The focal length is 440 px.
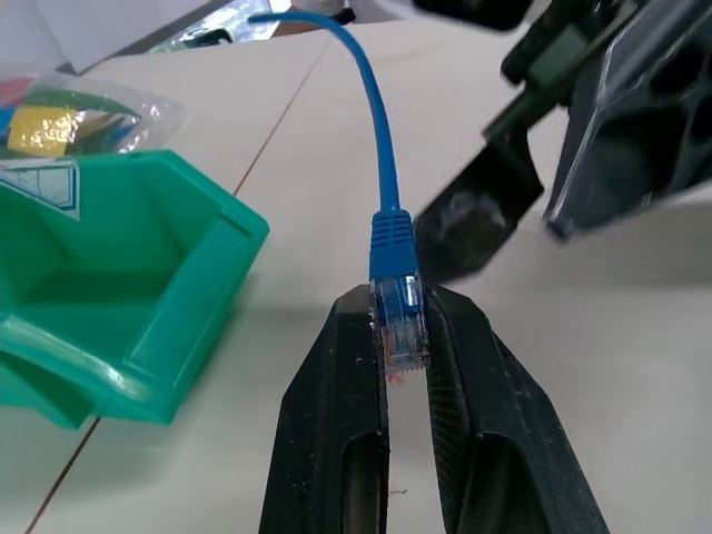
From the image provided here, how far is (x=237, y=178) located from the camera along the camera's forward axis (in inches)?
13.41

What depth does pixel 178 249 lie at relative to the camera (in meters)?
0.242

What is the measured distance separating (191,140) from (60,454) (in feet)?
0.952

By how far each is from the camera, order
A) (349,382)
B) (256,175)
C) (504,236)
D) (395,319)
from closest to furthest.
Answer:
(349,382), (395,319), (504,236), (256,175)

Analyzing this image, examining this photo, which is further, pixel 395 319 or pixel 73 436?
pixel 73 436

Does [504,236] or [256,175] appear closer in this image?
[504,236]

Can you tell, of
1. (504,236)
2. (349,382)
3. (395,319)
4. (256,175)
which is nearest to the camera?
(349,382)

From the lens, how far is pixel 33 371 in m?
0.160

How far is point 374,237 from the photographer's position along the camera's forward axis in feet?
0.340

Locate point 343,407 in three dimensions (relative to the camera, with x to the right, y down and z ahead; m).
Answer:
(-0.002, 0.020, 0.062)

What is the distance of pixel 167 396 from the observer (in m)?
0.166

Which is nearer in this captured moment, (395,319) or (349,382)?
(349,382)

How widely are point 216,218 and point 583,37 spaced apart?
16.9 centimetres

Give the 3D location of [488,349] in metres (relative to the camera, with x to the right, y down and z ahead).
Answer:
(0.021, 0.013, 0.070)

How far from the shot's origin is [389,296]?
0.091m

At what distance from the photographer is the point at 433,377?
8.2 centimetres

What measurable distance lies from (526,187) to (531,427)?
88 millimetres

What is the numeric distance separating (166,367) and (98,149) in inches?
11.61

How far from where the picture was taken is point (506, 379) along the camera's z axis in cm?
6.6

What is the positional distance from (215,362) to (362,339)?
0.164 metres

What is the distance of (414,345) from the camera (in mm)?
87

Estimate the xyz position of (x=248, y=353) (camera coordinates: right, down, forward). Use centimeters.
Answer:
(-5.3, 4.2, 21.7)

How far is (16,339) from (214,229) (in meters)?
0.091
